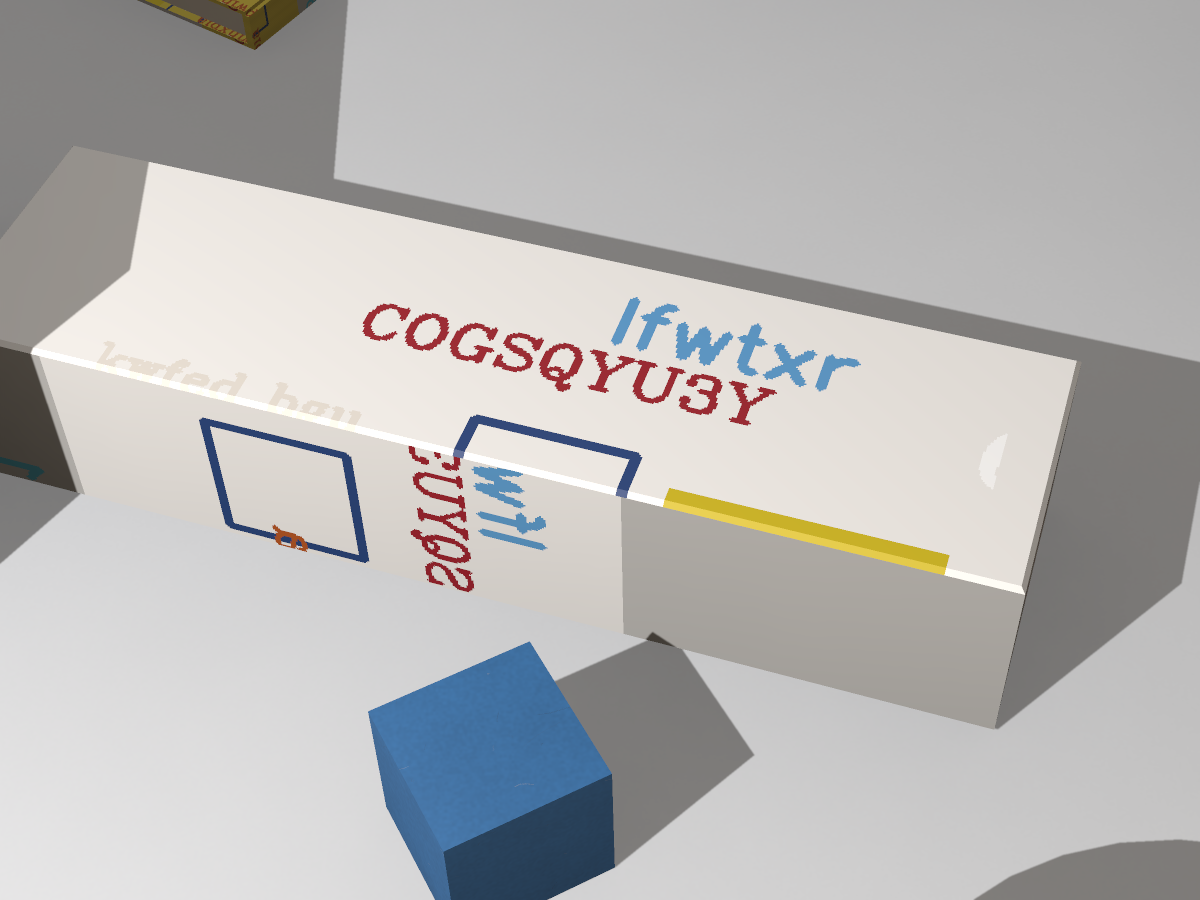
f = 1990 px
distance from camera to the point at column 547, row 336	32.6cm.
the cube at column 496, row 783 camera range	28.2cm.
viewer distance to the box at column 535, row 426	31.3cm.
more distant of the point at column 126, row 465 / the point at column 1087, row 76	The point at column 1087, row 76.
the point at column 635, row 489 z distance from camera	30.3cm.
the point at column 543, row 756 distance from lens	28.4cm.
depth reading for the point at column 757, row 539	30.0cm.
